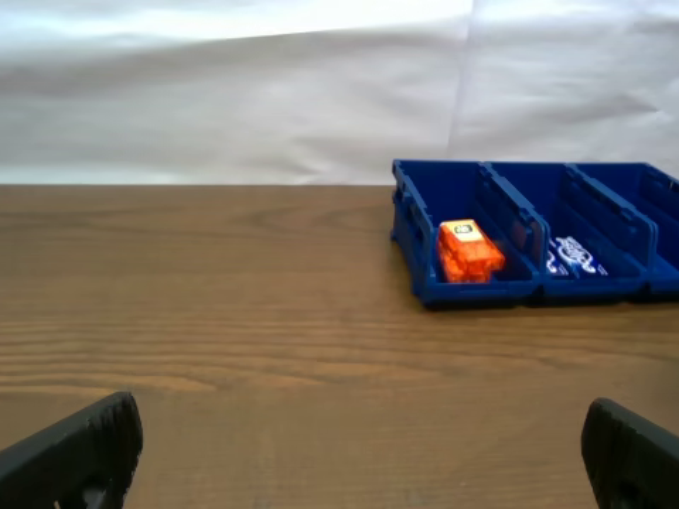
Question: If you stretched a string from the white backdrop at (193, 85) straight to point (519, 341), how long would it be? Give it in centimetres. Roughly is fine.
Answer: Approximately 45 centimetres.

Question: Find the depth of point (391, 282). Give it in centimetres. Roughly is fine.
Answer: Approximately 43 centimetres.

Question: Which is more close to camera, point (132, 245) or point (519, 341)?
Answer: Point (519, 341).

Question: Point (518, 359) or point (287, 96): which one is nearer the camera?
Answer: Point (518, 359).

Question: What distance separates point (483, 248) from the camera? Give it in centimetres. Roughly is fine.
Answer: Approximately 40 centimetres.

